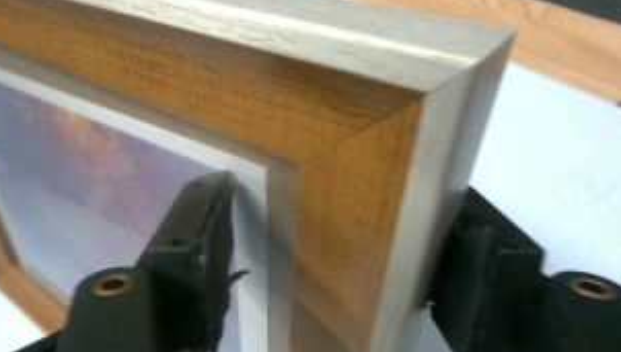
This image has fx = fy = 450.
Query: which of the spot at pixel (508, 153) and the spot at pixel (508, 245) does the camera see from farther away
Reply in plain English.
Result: The spot at pixel (508, 153) is further.
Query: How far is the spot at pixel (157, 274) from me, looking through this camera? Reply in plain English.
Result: 6.9 cm, roughly.
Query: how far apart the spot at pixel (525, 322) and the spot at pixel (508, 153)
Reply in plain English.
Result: Best guess: 22.4 cm.
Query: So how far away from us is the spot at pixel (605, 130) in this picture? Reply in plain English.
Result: That's 27.4 cm.
